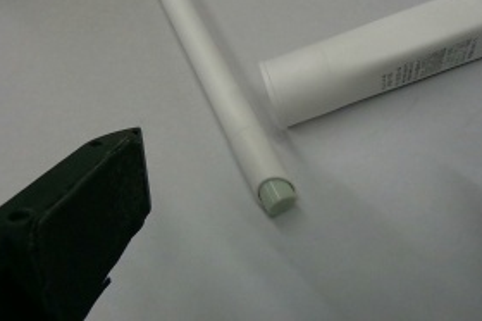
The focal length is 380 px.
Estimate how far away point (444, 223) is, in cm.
10.9
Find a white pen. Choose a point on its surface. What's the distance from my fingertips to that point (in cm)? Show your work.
Where the fingertips would meet: pixel (323, 135), depth ≈ 11.2 cm
White pen: pixel (262, 169), depth ≈ 11.8 cm
Forward = object depth - fingertip depth = 11.8 - 11.2 = 0.6 cm
Right of the fingertips ≈ -1.9 cm
Down from the fingertips ≈ 1.1 cm
Straight-line distance = sqrt(forward^2 + right^2 + down^2) = sqrt(0.6^2 + (-1.9)^2 + 1.1^2) = 2.3 cm
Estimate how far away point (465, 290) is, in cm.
10.0
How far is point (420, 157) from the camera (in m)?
0.121
